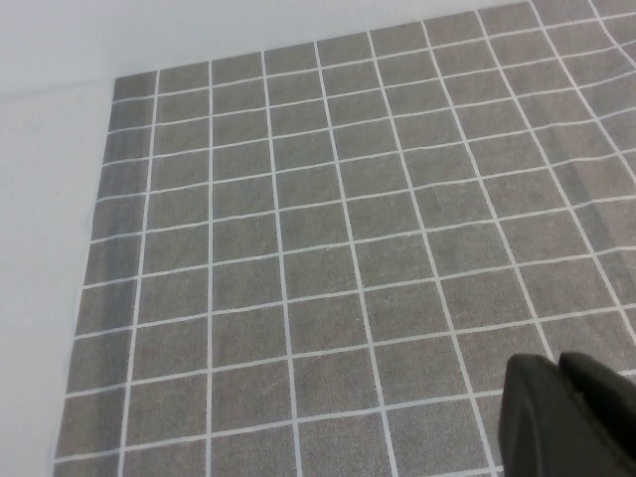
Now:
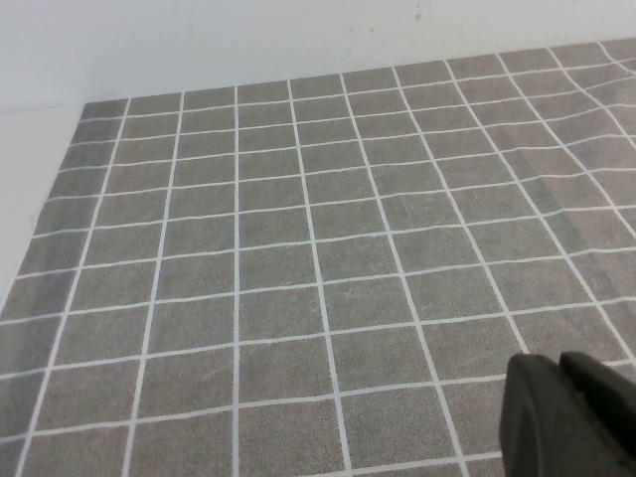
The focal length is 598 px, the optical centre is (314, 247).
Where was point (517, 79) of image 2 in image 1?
[551, 33]
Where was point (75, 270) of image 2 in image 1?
[135, 279]
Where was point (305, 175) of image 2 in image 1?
[339, 163]
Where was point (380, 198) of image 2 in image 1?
[413, 190]
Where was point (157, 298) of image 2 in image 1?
[213, 309]
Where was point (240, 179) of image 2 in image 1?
[277, 170]
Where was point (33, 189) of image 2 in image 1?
[82, 187]
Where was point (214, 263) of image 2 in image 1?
[261, 269]
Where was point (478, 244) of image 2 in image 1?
[509, 243]
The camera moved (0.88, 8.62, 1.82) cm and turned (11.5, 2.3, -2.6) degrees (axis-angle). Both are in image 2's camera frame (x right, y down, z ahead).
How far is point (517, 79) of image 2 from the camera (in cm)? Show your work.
Match in image 1: (551, 33)
Lens distortion: small
Without the rotation = (551, 33) rotated by (-11.5, -2.3, 2.6) degrees = (519, 173)
Disparity in y = 173 - 79 = 94 px
Pixels from centre = 173 - 247 = -74 px
Depth = (focal length * move down - pixels from centre * move ahead) / disparity = (598 * 8.62 - (-74) * 1.82) / 94 = (5154.76 - (-134.68)) / 94 = 5289.44 / 94 = 56.3 cm
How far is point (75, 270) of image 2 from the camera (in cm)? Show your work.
Match in image 1: (135, 279)
Lens distortion: small
Without the rotation = (135, 279) rotated by (-11.5, -2.3, 2.6) degrees = (98, 394)
Disparity in y = 394 - 270 = 124 px
Pixels from centre = 394 - 247 = 147 px
Depth = (focal length * move down - pixels from centre * move ahead) / disparity = (598 * 8.62 - 147 * 1.82) / 124 = (5154.76 - 267.54) / 124 = 4887.22 / 124 = 39.4 cm
